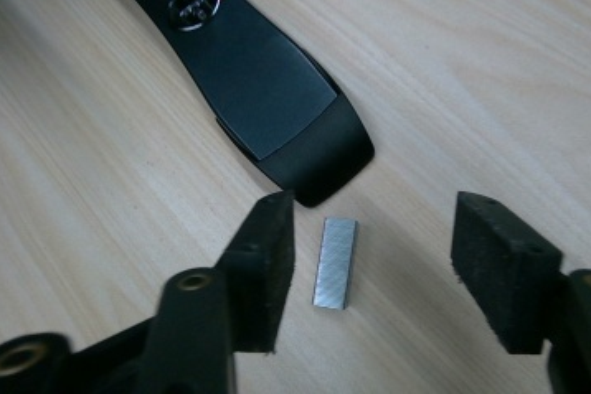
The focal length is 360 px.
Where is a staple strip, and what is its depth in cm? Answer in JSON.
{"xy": [335, 262], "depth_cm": 13.6}
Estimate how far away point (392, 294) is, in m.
0.141
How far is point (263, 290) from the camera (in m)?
0.070
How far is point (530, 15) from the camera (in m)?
0.156
